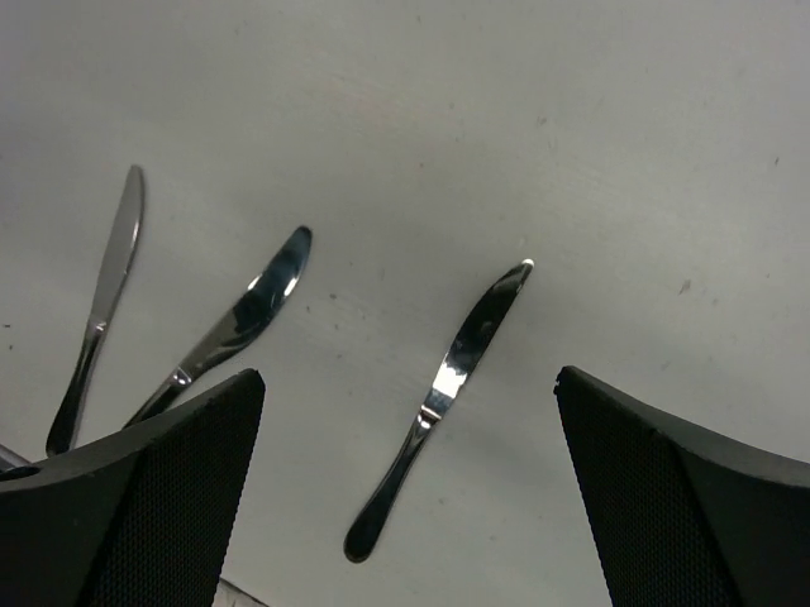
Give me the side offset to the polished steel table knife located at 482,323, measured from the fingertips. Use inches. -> My estimate is 1.3 in to the right.
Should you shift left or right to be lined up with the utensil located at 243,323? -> From what I can see, left.
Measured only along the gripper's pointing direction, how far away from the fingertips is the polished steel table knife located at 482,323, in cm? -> Roughly 6.9 cm.
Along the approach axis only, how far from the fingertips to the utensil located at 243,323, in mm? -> Close to 84 mm.
